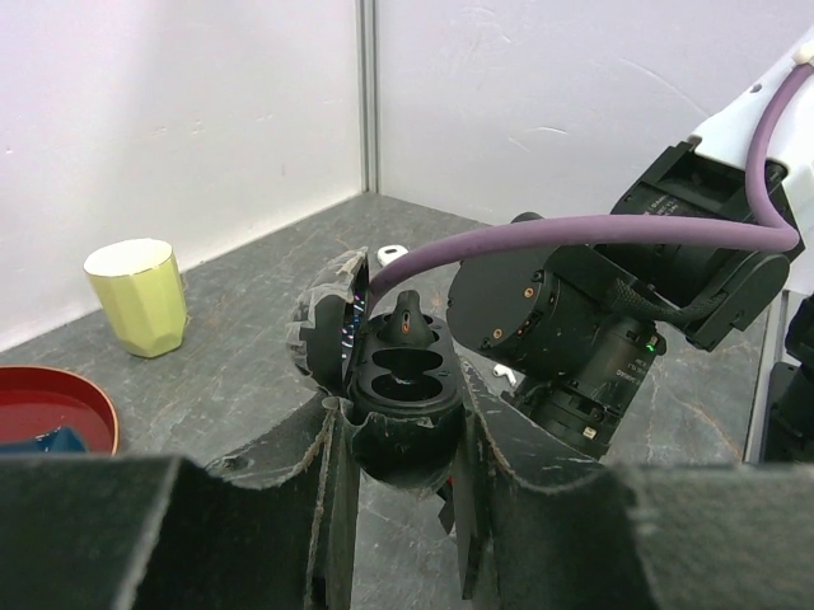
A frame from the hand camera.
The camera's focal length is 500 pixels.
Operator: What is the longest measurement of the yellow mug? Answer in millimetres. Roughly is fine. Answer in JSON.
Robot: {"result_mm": 127}
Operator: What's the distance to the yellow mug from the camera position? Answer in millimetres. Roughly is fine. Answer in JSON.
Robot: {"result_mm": 481}
